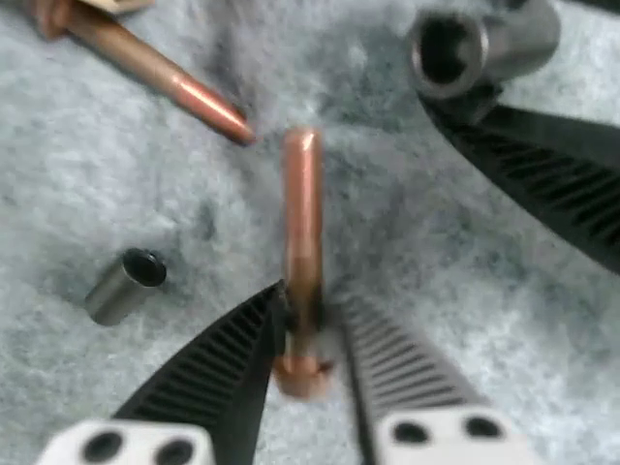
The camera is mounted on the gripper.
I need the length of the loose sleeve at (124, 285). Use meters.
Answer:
Roughly 0.038 meters at its longest.
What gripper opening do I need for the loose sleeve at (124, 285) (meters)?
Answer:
About 0.018 meters.
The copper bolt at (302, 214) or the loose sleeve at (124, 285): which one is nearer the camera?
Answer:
The copper bolt is closest.
